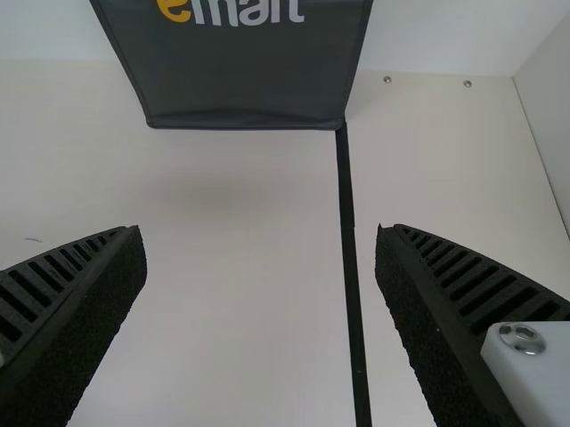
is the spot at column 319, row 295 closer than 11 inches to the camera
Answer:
No
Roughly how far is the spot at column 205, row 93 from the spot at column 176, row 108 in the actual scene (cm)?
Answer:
Around 5.6 centimeters
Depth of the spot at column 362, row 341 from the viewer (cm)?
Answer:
Around 41.2 centimeters
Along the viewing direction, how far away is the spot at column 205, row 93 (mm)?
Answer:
Around 463 millimeters
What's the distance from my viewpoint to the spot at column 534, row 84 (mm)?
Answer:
Around 558 millimeters
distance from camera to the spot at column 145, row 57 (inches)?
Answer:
Around 16.2 inches
